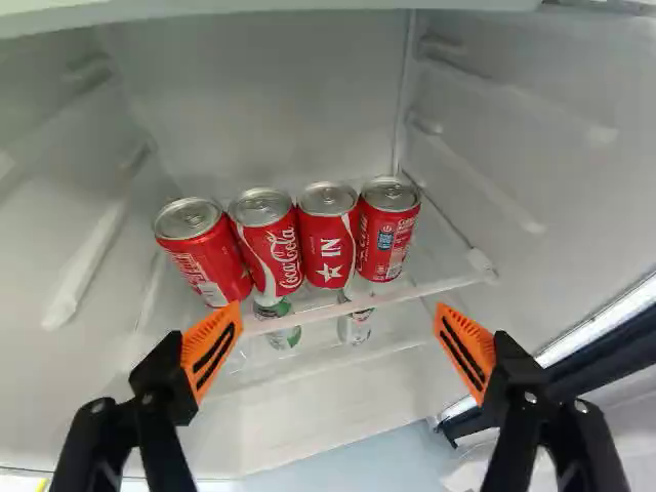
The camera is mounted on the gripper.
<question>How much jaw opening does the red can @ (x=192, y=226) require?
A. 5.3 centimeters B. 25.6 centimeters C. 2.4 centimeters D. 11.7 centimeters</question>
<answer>A</answer>
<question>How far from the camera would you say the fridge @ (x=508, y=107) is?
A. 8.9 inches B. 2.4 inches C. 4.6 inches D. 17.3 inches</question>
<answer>A</answer>
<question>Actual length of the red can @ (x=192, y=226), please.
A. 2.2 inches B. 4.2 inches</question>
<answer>B</answer>
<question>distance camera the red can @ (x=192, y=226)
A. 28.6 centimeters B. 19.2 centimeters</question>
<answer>B</answer>
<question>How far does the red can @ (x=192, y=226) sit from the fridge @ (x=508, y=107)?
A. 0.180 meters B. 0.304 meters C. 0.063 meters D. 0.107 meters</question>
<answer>B</answer>
